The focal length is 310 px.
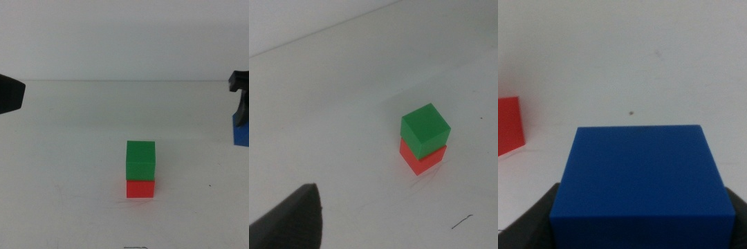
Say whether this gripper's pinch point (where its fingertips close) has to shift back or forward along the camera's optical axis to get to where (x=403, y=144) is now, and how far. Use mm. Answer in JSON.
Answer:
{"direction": "forward", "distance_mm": 355}

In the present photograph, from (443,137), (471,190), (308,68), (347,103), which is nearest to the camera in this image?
(443,137)

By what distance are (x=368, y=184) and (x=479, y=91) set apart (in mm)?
274

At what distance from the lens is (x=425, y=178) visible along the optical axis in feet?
1.602

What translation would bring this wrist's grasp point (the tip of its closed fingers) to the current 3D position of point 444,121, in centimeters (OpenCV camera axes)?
(7.7, -3.3, 29.8)

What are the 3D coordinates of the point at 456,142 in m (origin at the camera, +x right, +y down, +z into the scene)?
(0.140, 0.030, 0.520)

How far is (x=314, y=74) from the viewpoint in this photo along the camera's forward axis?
625 millimetres

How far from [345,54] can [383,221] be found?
1.151 feet

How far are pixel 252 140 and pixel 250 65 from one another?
17.2cm

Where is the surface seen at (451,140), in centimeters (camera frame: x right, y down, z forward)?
(13.4, 2.8, 52.3)

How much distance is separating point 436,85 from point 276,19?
1.039ft

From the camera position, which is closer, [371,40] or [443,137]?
[443,137]

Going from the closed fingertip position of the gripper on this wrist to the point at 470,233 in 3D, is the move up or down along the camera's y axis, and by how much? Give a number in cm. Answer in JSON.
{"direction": "down", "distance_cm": 12.9}

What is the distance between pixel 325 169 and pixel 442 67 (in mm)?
301

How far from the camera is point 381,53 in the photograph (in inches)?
25.50

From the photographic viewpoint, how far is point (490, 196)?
1.521 feet

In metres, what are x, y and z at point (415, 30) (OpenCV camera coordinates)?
(0.091, -0.205, 0.679)

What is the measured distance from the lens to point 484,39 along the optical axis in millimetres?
652

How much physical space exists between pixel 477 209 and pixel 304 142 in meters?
0.300

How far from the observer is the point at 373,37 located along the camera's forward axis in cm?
67.3

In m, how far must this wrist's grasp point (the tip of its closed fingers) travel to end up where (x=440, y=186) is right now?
0.379

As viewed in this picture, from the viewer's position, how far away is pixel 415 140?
0.416 meters

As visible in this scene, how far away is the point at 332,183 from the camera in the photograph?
0.497m

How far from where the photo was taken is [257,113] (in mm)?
580

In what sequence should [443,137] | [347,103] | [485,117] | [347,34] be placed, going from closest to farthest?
1. [443,137]
2. [485,117]
3. [347,103]
4. [347,34]

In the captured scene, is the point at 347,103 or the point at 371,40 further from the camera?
the point at 371,40
